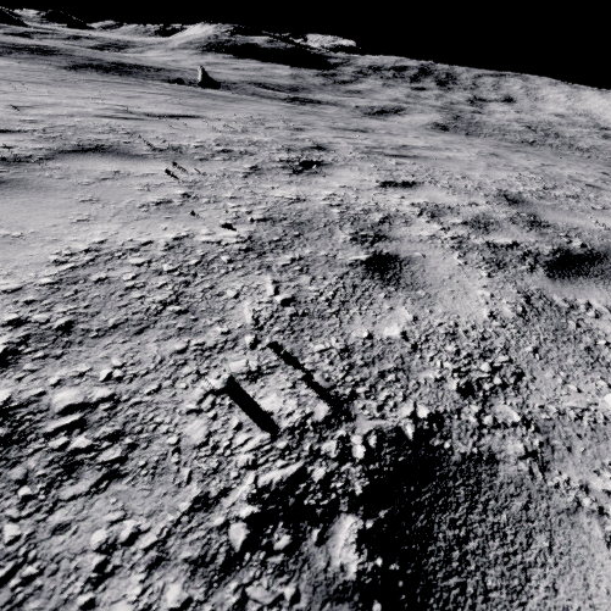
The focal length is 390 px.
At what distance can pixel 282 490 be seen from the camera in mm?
880

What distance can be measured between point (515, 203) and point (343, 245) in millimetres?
2619

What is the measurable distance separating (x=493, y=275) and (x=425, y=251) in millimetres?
381

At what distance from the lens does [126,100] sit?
8.03m

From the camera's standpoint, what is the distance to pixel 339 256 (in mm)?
2053

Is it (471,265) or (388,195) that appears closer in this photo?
(471,265)

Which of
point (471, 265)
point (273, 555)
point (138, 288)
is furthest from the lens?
point (471, 265)

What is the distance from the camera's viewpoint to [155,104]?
27.1 ft

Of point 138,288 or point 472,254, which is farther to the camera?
point 472,254

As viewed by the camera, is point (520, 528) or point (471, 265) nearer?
point (520, 528)

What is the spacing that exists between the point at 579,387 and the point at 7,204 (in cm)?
280

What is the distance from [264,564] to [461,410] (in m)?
0.73

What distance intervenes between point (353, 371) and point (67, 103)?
7.32 metres

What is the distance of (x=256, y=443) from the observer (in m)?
0.98

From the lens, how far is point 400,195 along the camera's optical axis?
3.57m

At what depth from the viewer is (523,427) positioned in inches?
46.3

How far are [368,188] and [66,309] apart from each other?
296 centimetres

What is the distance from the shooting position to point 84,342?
3.93 feet

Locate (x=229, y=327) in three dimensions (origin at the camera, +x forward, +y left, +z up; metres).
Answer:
(1.38, 0.27, -0.08)

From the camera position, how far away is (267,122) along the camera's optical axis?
8.32 metres

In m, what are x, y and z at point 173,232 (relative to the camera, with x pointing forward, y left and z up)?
(2.04, 0.70, 0.39)

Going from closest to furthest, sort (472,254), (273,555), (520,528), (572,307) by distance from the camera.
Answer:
(273,555)
(520,528)
(572,307)
(472,254)

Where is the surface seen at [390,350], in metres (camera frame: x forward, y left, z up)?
(1.40, -0.30, -0.16)
